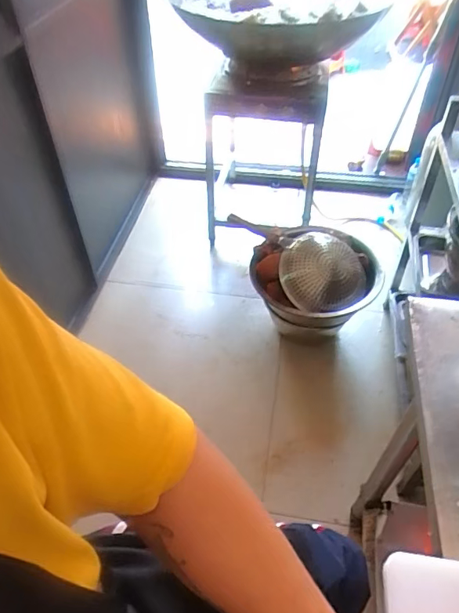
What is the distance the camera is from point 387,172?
229.1 centimetres

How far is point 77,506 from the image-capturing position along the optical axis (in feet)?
0.976

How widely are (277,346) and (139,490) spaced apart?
4.203ft

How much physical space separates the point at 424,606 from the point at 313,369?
3.534ft

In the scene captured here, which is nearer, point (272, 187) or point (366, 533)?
point (366, 533)

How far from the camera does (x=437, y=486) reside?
52.6 centimetres

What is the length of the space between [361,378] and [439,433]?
39.99 inches

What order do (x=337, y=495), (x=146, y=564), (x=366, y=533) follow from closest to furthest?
1. (x=146, y=564)
2. (x=366, y=533)
3. (x=337, y=495)

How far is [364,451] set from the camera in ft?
4.360

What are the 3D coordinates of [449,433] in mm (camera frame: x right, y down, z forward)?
(268, 155, 570)

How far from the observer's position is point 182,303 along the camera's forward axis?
1.791 metres

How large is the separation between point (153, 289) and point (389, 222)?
3.654ft

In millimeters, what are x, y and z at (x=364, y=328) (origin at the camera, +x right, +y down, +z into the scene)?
(491, 78, 1702)

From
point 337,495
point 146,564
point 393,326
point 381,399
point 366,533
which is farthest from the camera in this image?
point 393,326

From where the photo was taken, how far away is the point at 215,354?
161.5 cm

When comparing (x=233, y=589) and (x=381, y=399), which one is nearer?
(x=233, y=589)

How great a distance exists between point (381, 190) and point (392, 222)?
6.77 inches

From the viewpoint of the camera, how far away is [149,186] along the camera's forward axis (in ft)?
7.747

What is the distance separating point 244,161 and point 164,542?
204.8 centimetres

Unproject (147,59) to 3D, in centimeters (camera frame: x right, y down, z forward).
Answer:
(-27.2, -81.8, 155.6)

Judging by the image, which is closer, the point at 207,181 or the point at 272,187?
the point at 207,181

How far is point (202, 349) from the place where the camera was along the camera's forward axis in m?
1.643

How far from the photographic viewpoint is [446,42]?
6.236 ft
